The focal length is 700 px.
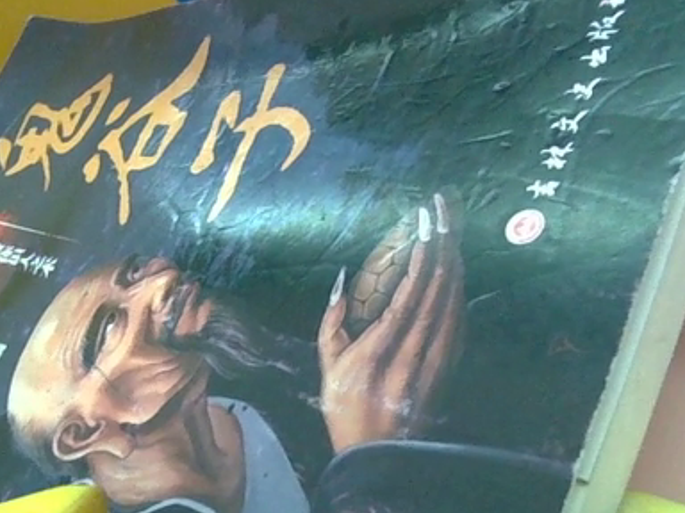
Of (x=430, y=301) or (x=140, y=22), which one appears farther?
(x=140, y=22)

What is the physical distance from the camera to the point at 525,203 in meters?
0.088

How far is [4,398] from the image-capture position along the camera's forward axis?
139 millimetres

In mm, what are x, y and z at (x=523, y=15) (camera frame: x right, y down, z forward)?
(26, -35, 103)

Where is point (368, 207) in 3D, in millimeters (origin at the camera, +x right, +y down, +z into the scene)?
(4, -7, 104)

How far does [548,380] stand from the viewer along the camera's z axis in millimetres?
75

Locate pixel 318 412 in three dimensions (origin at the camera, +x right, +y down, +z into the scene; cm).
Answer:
(-0.3, 2.1, 9.2)

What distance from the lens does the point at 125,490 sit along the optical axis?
10.6 cm

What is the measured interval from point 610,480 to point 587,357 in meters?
0.013

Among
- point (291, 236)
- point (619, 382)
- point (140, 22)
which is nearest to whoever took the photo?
point (619, 382)

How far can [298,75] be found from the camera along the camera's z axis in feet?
0.430

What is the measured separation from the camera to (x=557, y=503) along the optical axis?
0.229ft

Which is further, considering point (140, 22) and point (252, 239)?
point (140, 22)

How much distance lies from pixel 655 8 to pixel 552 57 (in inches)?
0.54

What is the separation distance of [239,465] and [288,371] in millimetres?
14

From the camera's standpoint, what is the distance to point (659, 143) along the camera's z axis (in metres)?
0.080

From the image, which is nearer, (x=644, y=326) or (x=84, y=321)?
(x=644, y=326)

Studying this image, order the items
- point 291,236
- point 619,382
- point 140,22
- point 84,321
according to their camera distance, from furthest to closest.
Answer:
point 140,22, point 84,321, point 291,236, point 619,382

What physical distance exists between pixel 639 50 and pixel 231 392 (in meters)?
0.072

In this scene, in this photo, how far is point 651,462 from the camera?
0.372 feet

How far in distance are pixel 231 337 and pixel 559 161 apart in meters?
0.054

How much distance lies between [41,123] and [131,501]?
129 mm

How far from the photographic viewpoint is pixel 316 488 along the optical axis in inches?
3.42
